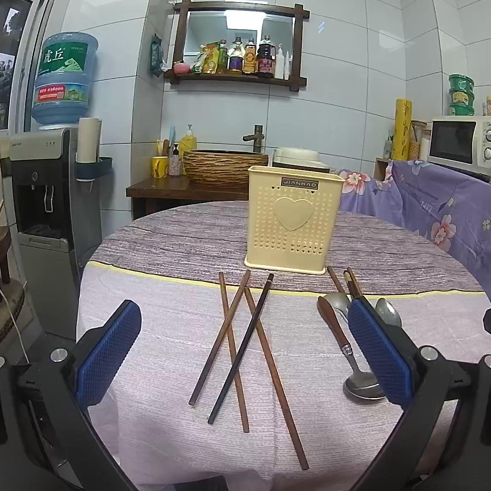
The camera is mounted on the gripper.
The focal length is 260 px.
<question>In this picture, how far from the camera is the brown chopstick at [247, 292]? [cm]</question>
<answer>33.6</answer>
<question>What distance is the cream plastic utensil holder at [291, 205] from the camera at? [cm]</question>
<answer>36.9</answer>
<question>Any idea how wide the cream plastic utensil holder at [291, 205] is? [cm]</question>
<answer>13.0</answer>
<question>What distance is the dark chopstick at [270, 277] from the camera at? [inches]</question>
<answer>14.1</answer>
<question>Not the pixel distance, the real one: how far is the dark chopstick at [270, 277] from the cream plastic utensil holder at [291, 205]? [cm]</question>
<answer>10.8</answer>
